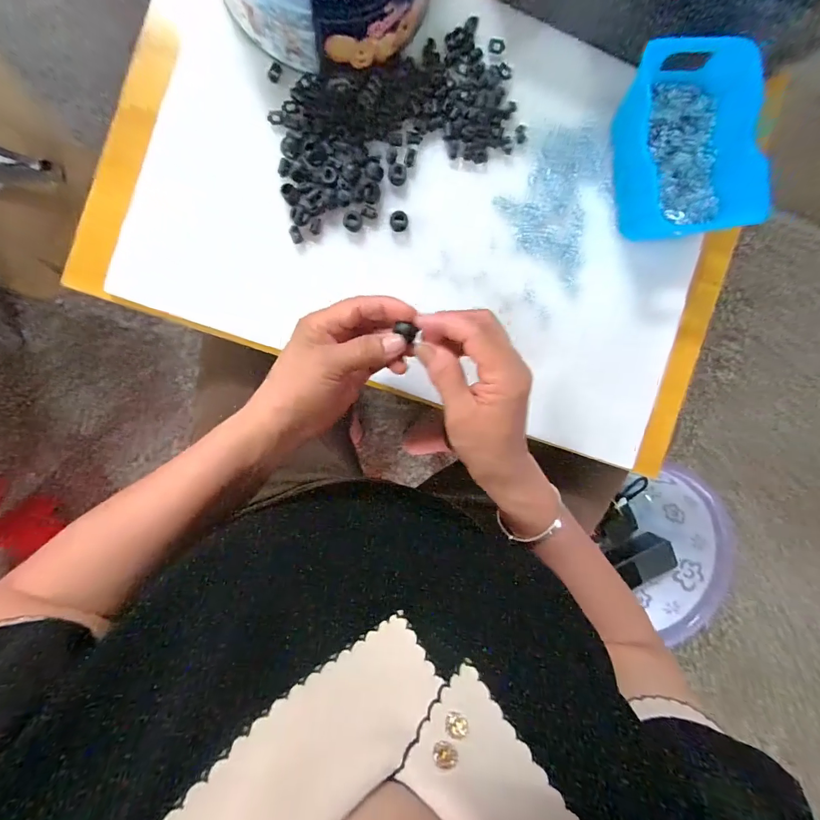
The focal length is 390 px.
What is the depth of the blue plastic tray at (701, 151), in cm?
35.1
